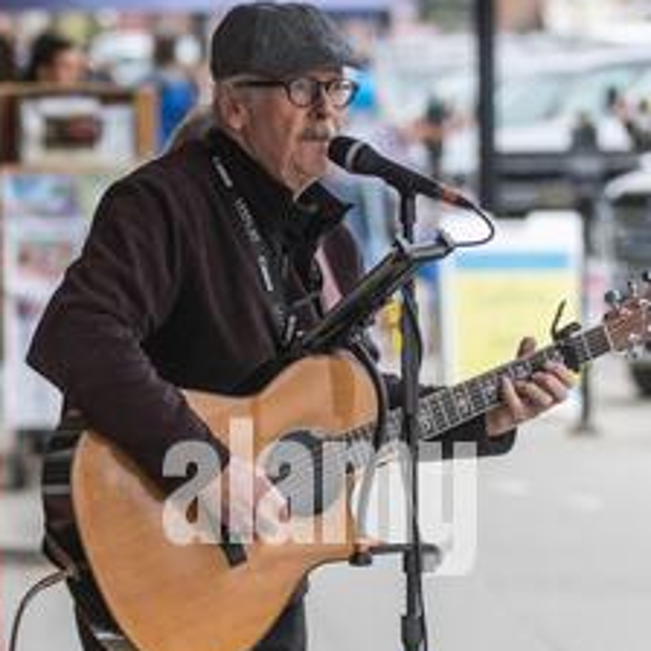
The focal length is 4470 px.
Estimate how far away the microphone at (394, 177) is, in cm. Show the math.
Edge pixels: (333, 139), (477, 210)
Actual span parallel to the image plane ≈ 24.2 cm
Span in pixels = sqrt((477 - 333)^2 + (210 - 139)^2) = 161 px
Depth = focal length * actual span / span in pixels = 4470 * 24.2 / 161 = 671.9 cm
